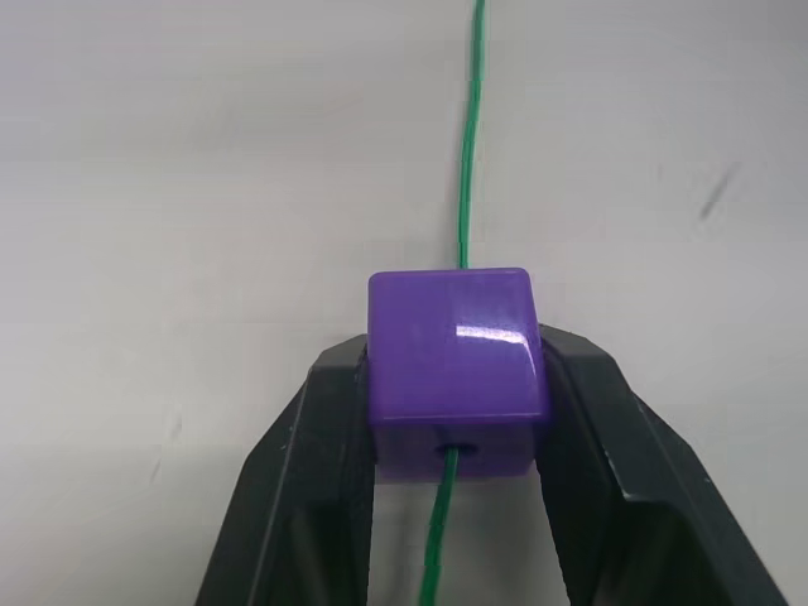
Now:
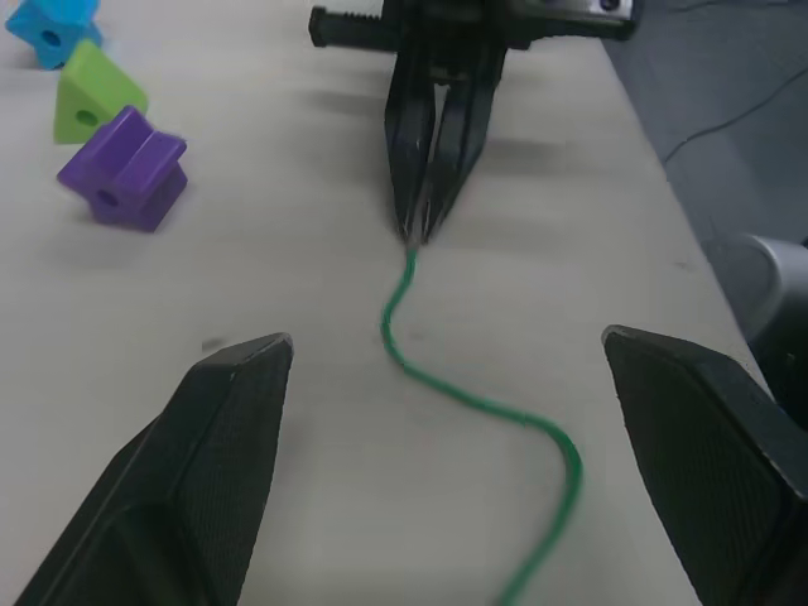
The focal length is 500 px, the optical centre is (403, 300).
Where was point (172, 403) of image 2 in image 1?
on the gripper
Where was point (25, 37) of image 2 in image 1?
out of view
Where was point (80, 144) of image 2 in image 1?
out of view
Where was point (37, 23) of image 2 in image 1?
out of view
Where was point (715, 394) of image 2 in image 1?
on the gripper
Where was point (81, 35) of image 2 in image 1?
out of view
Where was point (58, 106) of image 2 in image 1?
out of view
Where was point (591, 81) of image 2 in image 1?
out of view
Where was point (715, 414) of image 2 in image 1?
on the gripper
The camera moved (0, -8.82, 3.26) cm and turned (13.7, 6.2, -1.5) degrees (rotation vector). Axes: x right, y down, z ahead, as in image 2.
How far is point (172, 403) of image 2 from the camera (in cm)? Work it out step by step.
Same point in image 1: it moves with the camera, so can't triangulate
Estimated depth ≈ 6.8 cm
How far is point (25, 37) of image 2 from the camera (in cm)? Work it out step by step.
Same point in image 1: out of view, so can't triangulate
Estimated depth ≈ 22.0 cm
